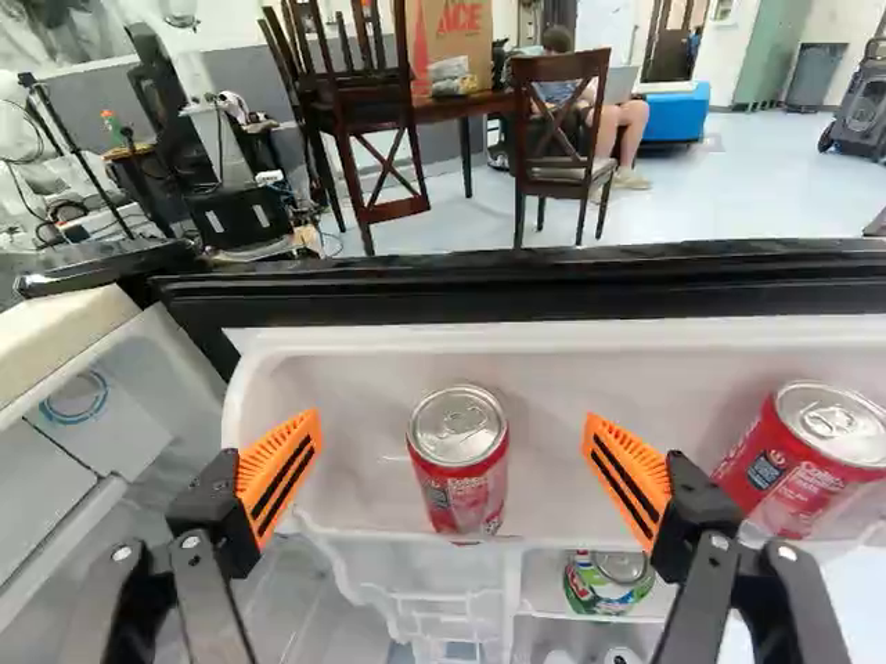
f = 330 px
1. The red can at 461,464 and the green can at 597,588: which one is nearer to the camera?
The closer one is the red can.
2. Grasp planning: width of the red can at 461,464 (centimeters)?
Close to 5.0 cm.
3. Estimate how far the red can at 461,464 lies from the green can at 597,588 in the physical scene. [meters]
Approximately 0.220 m.
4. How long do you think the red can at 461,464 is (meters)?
0.092 m, roughly.
